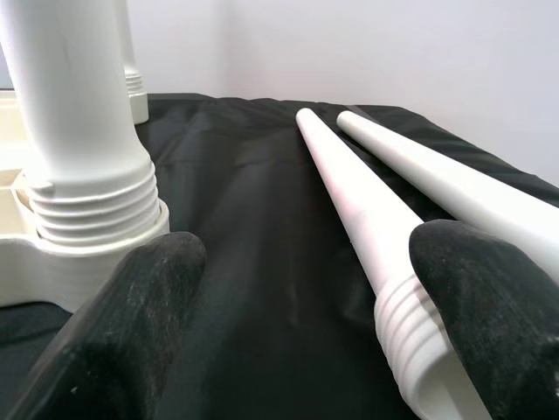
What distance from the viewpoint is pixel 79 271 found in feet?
0.436

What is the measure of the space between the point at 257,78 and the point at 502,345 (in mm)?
624

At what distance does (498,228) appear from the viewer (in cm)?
16.9

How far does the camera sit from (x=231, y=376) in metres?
0.129

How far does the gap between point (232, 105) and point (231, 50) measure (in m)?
0.125

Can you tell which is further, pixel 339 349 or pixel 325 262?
pixel 325 262

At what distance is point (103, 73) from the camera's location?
12.1 centimetres

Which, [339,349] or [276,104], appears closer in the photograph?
[339,349]

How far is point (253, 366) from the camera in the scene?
13.3 centimetres

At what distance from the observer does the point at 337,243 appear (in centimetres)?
21.4

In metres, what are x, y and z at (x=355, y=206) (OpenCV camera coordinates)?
(0.040, 0.001, 0.182)

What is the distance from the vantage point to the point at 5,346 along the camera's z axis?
0.138 meters

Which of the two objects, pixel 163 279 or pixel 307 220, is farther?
pixel 307 220

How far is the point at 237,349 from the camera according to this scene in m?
0.140

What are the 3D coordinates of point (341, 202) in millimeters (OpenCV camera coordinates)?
(36, -1, 201)

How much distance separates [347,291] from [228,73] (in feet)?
1.772

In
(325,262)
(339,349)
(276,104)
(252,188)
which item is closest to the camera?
(339,349)

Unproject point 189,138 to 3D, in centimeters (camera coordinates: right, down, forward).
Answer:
(-9.8, -7.1, 38.6)

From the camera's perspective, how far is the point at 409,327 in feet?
0.322

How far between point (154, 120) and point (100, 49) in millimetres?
351

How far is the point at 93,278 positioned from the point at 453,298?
12.6cm

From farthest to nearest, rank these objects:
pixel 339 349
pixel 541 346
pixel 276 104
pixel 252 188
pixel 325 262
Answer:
pixel 276 104, pixel 252 188, pixel 325 262, pixel 339 349, pixel 541 346

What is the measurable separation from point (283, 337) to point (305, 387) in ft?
0.080
